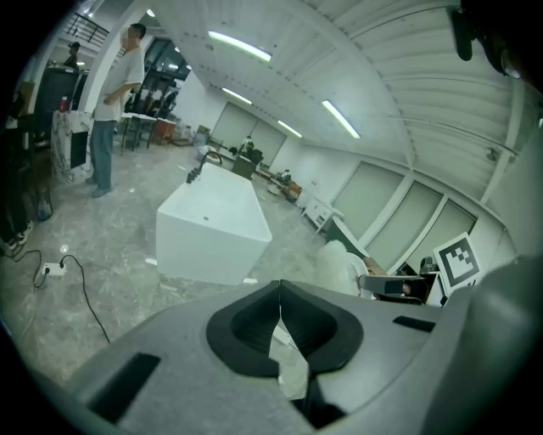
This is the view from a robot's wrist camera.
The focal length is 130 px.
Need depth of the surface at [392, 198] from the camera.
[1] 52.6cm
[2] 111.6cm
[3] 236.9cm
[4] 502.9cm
3

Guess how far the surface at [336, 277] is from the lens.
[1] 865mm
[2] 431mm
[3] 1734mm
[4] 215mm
4

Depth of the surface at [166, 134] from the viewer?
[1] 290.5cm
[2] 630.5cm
1

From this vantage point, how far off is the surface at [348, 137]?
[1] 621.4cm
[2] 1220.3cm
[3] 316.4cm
3

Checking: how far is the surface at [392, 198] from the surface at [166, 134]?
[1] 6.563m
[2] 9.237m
1

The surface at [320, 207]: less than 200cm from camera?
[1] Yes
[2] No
2

